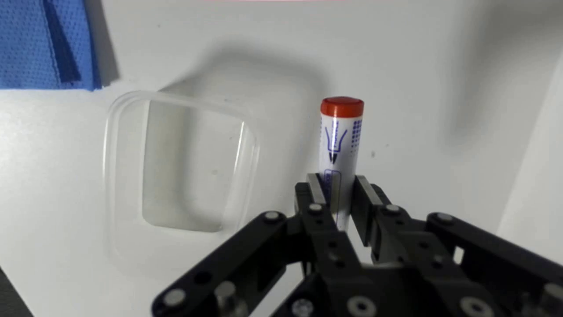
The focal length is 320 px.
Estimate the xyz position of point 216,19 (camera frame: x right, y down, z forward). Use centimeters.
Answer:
(-5.1, -10.9, 24.9)

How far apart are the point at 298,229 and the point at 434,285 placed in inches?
2.08

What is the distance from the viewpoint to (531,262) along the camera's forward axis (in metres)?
0.102

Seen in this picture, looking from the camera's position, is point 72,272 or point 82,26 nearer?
point 82,26

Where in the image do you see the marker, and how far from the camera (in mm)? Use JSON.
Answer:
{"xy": [341, 145], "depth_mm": 156}

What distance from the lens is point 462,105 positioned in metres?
0.311

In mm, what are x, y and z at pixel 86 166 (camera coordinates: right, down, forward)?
(-178, 5, 292)

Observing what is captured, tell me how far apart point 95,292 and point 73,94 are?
22.9 cm

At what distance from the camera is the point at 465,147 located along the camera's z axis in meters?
0.334

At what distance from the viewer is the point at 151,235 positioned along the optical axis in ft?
1.106

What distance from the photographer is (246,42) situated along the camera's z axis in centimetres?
26.0

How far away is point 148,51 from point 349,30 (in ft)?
0.534

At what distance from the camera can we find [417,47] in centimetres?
27.9

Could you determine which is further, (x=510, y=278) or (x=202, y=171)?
(x=202, y=171)

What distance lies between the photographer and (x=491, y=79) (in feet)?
0.991

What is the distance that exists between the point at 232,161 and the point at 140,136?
3.31 inches

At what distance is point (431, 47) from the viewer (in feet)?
0.920

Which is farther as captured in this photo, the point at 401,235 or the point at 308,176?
the point at 308,176
